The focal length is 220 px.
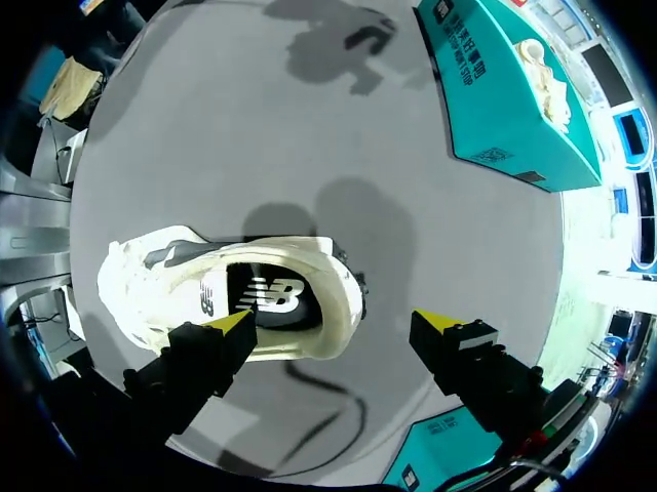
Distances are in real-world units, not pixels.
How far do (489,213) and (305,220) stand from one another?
0.240m

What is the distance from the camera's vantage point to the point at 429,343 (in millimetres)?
78

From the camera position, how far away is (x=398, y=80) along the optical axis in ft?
0.732

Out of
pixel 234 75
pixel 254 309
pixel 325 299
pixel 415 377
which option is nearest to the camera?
pixel 325 299

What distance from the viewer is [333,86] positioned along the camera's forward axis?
0.213 m

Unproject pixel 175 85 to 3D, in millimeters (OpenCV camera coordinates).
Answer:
(-220, -210, 186)

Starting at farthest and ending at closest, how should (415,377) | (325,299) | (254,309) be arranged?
(415,377), (254,309), (325,299)

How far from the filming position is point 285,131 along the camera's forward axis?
20.8 cm

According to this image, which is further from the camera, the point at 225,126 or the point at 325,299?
the point at 225,126

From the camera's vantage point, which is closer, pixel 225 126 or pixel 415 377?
pixel 225 126

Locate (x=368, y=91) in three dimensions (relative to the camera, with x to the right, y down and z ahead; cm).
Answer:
(4.2, -17.4, 21.8)

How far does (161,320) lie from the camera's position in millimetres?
117

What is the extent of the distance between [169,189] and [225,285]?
0.521 feet

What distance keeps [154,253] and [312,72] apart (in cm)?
25.9

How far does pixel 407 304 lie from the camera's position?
22.4cm

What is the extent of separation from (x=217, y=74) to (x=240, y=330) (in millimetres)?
297

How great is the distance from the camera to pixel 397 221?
22.2 centimetres

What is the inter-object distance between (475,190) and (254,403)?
1.305ft

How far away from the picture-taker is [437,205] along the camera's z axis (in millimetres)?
229

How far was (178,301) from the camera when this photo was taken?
0.383 feet

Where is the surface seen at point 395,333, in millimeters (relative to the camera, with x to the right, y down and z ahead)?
(71, 111, 223)

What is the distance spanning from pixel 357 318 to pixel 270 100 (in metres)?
0.234
